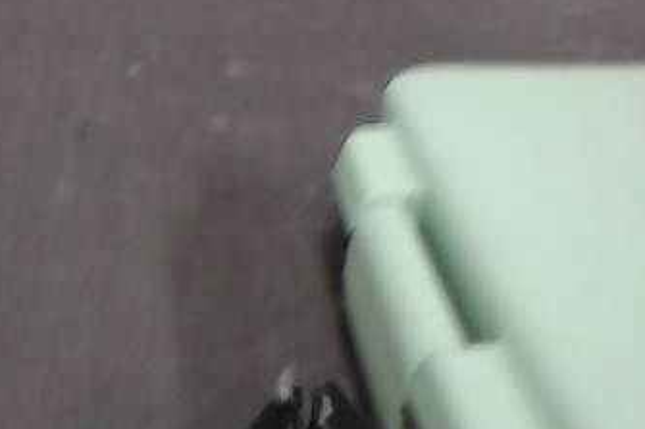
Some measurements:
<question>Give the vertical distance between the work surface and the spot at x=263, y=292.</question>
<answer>It's 0 millimetres up.</answer>
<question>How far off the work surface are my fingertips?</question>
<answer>I'd estimate 152 millimetres.</answer>
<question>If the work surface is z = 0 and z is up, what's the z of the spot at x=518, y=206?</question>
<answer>It's 87 millimetres up.</answer>
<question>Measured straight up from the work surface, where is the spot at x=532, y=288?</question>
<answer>It's 86 millimetres up.</answer>
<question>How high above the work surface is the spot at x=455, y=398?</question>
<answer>It's 76 millimetres up.</answer>
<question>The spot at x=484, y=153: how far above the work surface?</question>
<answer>Its height is 86 millimetres.</answer>
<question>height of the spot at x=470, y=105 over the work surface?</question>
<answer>Its height is 86 millimetres.</answer>
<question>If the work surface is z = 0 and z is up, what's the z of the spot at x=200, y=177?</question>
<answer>It's 0 millimetres up.</answer>
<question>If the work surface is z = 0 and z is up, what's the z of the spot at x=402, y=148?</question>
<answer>Its height is 79 millimetres.</answer>
